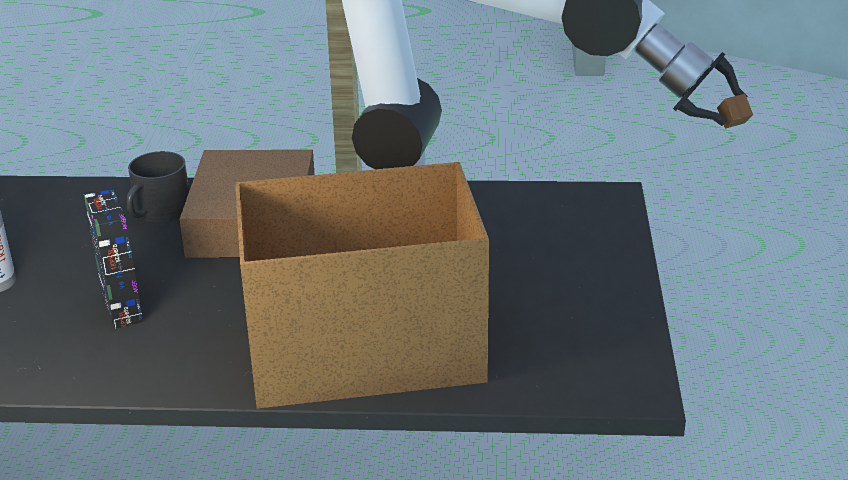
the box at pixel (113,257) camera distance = 1.7m.
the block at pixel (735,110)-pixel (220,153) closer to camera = The block at pixel (735,110).
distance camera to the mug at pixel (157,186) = 2.0m.
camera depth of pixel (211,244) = 1.9m.
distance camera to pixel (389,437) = 2.6m.
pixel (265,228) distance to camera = 1.7m.
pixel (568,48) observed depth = 4.3m.
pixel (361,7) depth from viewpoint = 1.8m.
